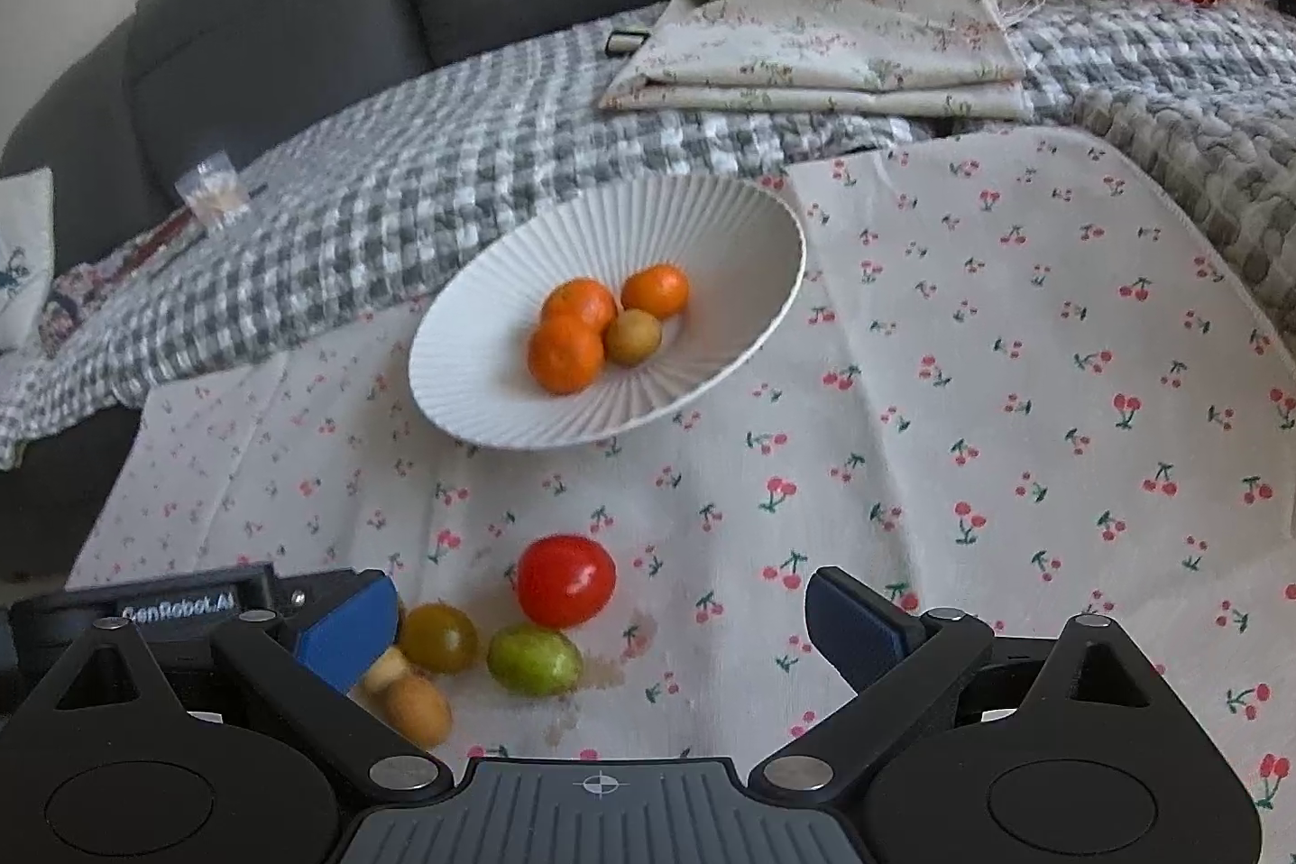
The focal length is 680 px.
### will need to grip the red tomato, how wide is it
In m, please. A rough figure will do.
0.04

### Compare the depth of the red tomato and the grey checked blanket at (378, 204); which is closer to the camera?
red tomato

